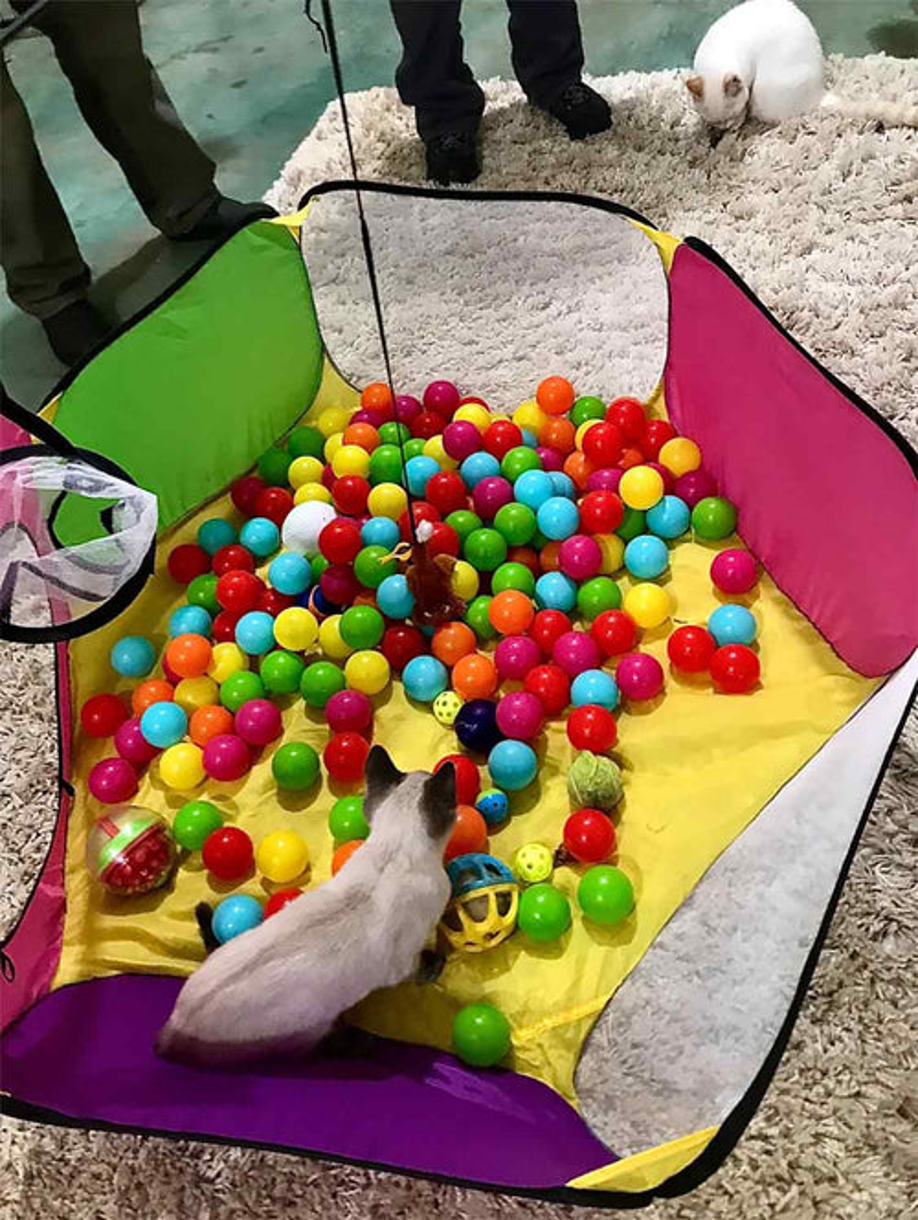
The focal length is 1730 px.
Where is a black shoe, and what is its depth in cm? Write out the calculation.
Location: (224, 219)
Opposite edges: (171, 237), (272, 208)
Size in pixels = √((272 − 171)² + (237 − 208)²) = 105 px
Actual size ≈ 21.0 cm
Distance = focal length × actual size / size in pixels = 1730 × 21.0 / 105 = 346.0 cm
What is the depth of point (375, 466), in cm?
279.9
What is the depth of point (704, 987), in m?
2.063
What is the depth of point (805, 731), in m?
2.387
